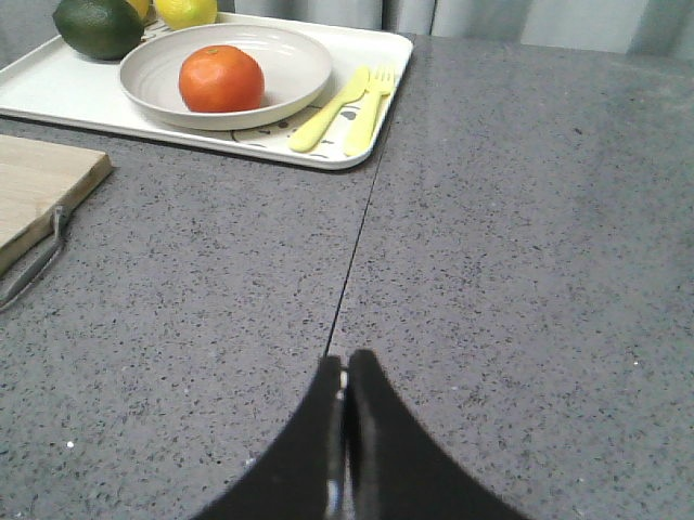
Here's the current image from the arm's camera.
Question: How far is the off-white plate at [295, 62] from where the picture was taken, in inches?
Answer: It's about 22.9 inches away.

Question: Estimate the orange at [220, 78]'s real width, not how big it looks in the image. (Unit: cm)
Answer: Looks like 7.1 centimeters.

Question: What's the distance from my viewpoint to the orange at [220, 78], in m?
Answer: Maybe 0.442 meters.

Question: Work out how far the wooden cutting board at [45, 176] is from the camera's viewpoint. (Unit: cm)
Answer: Estimated at 40.0 centimeters.

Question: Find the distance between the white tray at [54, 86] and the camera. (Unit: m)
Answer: 0.534 meters from the camera.

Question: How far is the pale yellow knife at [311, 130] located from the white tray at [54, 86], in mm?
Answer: approx 272 millimeters

